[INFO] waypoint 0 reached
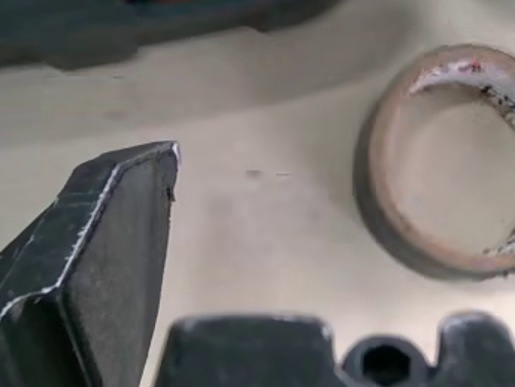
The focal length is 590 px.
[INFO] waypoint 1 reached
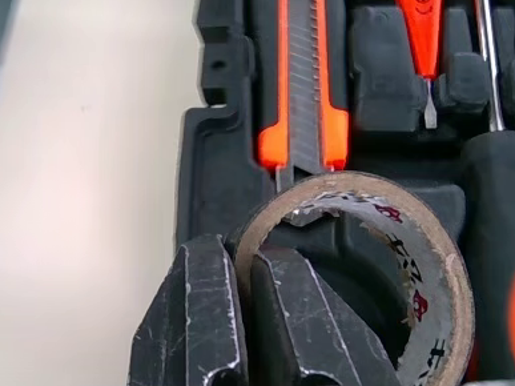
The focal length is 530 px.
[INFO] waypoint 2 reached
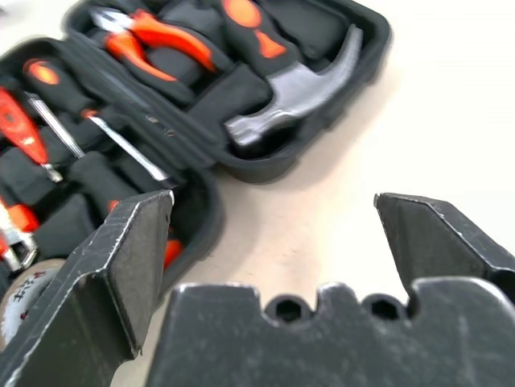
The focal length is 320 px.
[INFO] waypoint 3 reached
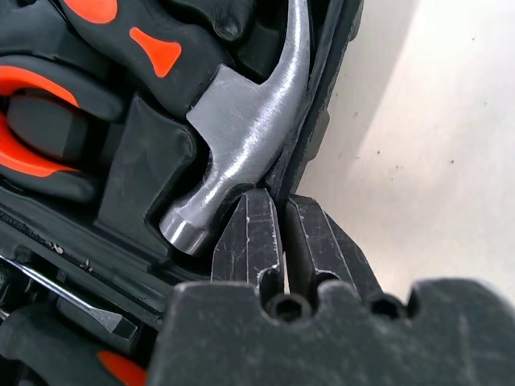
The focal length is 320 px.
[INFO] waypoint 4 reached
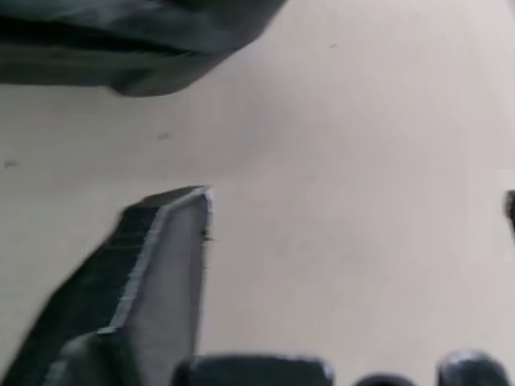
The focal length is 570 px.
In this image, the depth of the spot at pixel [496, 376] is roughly 0.058 meters.
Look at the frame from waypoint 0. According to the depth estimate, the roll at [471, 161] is 0.134 meters from the camera.
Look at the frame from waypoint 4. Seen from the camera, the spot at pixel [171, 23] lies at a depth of 0.105 meters.
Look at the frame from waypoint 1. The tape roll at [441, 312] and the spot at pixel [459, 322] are 0.005 meters apart.
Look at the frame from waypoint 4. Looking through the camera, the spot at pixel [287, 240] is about 0.149 meters away.
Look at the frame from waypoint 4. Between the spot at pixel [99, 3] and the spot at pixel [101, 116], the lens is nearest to the spot at pixel [99, 3].
